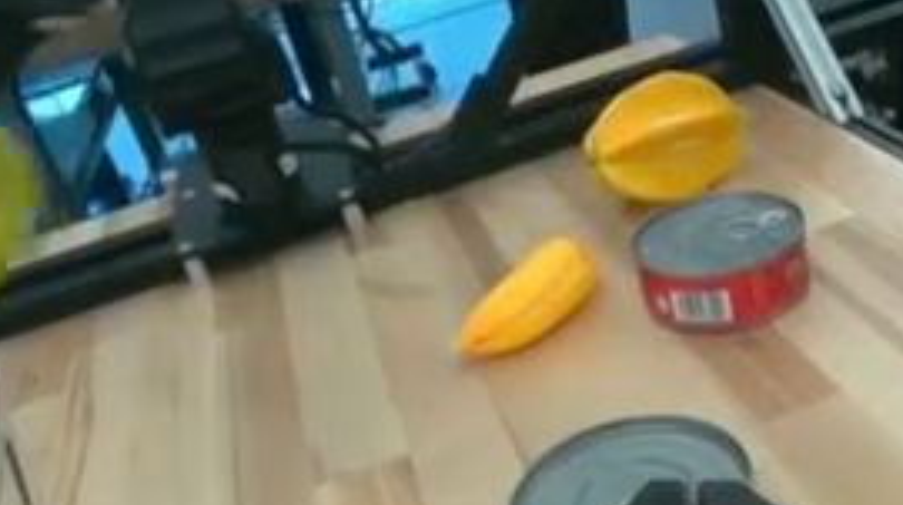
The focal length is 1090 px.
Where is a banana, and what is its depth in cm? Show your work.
Location: (546, 289)
Edges: (477, 356), (584, 250)
Size in the image = √((584 − 477)² + (356 − 250)²) = 151 px
True size ≈ 7.8 cm
Distance = focal length × true size / size in the image = 1090 × 7.8 / 151 = 56.3 cm
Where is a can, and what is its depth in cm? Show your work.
Location: (717, 249)
Edges: (637, 260), (807, 260)
Size in the image = 807 − 637 = 170 px
True size ≈ 8.0 cm
Distance = focal length × true size / size in the image = 1090 × 8.0 / 170 = 51.3 cm
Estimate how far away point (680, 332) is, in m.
0.52
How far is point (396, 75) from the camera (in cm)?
347.2
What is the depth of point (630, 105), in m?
0.63
